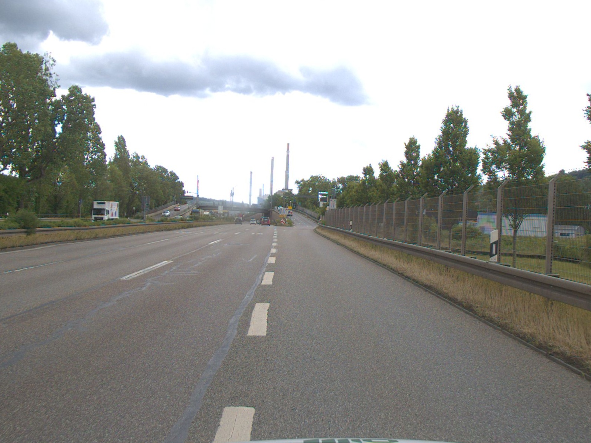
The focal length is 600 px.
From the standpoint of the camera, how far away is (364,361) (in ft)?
21.1

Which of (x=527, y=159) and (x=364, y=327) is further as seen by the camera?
(x=527, y=159)

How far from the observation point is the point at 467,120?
28.1 metres

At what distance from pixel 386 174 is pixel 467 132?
16.1 metres

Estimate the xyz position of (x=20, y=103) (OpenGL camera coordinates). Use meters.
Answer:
(-33.18, 13.57, -73.34)

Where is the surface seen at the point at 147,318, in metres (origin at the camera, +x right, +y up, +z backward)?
(-2.22, -1.39, -9.07)

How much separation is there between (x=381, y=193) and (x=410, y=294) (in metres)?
31.8

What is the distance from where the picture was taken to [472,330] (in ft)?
26.6

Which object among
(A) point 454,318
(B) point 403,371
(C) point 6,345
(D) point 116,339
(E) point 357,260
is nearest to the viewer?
(B) point 403,371

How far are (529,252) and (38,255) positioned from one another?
1861cm

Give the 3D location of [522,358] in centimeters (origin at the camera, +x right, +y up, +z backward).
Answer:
(253, -145, -655)

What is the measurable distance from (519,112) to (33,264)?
54.5 feet

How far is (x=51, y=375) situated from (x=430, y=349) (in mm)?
4097

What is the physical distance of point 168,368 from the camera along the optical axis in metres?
6.17

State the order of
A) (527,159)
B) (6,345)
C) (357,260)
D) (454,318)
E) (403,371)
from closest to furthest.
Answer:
(403,371) < (6,345) < (454,318) < (527,159) < (357,260)

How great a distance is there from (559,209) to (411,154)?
85.2ft

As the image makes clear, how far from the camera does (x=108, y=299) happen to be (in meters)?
11.0

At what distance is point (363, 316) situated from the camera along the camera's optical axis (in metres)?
9.33

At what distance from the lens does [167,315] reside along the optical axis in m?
9.47

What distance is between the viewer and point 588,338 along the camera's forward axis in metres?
6.76

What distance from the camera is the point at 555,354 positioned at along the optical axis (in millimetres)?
6596

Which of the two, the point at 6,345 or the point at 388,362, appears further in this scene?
the point at 6,345

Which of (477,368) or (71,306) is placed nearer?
(477,368)
